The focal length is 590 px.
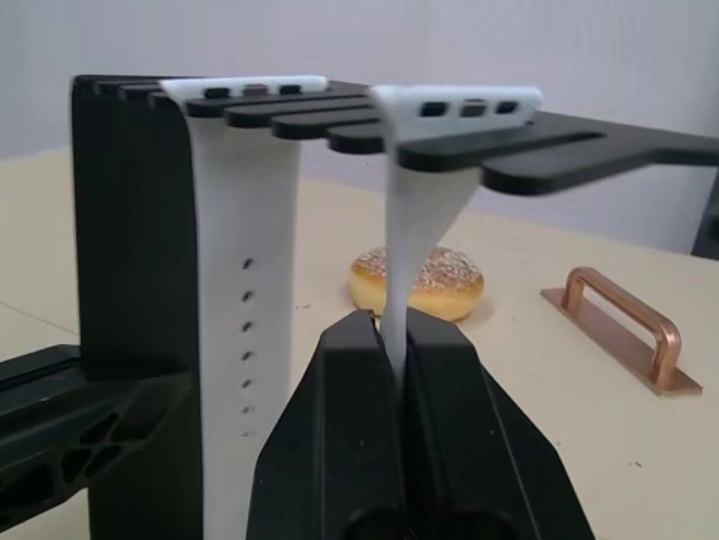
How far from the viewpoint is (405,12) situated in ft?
2.571

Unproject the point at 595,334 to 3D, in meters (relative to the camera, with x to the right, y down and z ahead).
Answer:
(0.154, 0.042, 0.396)

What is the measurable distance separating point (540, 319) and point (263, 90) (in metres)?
0.350

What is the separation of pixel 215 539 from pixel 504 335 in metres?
0.277

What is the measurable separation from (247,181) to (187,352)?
0.128 feet

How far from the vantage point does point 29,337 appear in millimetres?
334

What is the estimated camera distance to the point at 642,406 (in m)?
0.332

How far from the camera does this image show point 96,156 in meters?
0.106

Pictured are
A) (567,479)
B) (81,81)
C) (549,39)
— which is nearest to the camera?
(567,479)

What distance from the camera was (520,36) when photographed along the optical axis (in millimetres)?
749

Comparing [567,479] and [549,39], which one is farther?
[549,39]

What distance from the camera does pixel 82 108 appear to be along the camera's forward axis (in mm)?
103

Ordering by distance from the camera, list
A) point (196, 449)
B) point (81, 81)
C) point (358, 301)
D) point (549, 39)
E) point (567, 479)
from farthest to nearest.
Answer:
point (549, 39) → point (358, 301) → point (196, 449) → point (81, 81) → point (567, 479)

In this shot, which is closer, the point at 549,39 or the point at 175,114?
the point at 175,114

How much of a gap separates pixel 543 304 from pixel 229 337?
355 millimetres

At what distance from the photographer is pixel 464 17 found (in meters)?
0.762

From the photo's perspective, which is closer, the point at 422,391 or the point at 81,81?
the point at 422,391

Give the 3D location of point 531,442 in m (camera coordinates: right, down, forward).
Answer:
(0.019, 0.019, 0.068)

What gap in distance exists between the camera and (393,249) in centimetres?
7.7

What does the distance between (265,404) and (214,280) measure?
38 mm

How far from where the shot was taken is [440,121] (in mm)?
71

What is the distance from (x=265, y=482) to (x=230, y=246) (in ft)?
0.202

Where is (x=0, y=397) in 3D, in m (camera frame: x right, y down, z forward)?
(-0.071, 0.025, 0.112)
